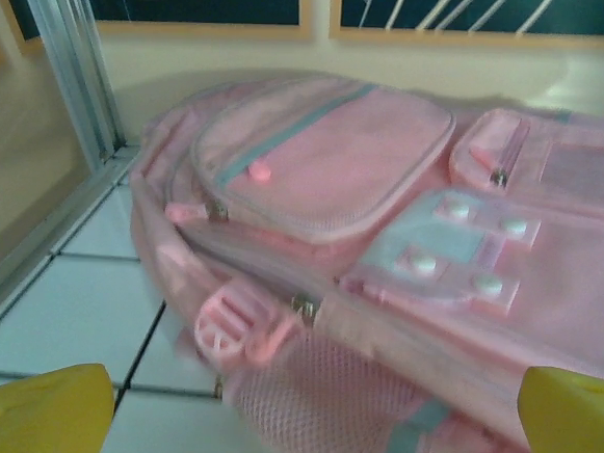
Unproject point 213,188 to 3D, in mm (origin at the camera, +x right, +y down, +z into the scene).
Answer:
(-56, -24, 263)

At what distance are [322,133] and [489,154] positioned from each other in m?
0.127

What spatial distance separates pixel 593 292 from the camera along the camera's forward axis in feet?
0.643

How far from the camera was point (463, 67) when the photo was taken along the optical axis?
0.424m

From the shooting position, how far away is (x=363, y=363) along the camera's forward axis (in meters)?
0.191

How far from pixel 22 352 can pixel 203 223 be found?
129 millimetres

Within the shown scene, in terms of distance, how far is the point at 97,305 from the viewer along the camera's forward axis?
269 mm

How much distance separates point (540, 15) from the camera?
1.288 feet

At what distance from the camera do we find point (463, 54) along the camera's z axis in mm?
418

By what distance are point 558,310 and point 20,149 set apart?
448mm

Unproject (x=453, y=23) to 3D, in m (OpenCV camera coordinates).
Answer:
(0.150, -0.200, 0.405)

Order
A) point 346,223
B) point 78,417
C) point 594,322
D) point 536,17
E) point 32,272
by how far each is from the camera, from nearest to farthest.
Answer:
1. point 78,417
2. point 594,322
3. point 346,223
4. point 32,272
5. point 536,17

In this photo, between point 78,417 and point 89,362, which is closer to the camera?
point 78,417

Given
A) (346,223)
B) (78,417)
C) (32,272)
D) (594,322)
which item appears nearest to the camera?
(78,417)

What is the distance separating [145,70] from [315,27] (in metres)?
0.194

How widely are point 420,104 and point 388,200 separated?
5.82 inches

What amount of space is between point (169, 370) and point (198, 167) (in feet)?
0.427

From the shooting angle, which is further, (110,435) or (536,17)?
(536,17)

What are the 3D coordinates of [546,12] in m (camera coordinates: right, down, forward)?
(0.234, -0.204, 0.391)

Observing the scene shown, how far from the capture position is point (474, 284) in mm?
198

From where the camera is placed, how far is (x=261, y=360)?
0.195 meters

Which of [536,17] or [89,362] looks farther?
[536,17]

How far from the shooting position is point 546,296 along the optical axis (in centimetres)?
19.5
